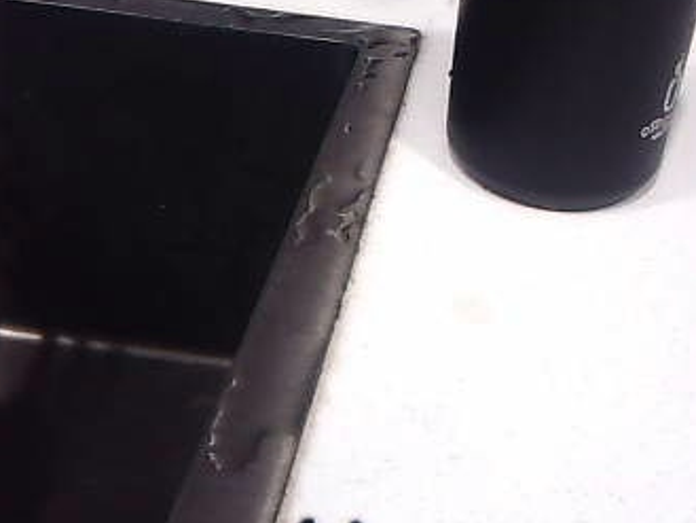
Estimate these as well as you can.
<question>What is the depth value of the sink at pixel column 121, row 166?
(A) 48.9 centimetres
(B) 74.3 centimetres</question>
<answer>(A)</answer>
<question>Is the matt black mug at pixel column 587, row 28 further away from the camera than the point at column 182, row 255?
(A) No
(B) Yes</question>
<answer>(A)</answer>
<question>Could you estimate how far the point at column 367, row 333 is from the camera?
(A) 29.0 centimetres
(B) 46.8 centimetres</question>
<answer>(A)</answer>
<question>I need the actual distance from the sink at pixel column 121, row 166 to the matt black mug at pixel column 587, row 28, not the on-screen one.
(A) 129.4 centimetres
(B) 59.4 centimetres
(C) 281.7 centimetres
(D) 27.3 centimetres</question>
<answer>(D)</answer>
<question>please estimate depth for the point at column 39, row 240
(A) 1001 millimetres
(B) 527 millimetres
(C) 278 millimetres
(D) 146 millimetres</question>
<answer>(B)</answer>
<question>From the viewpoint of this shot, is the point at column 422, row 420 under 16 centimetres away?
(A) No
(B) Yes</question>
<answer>(A)</answer>
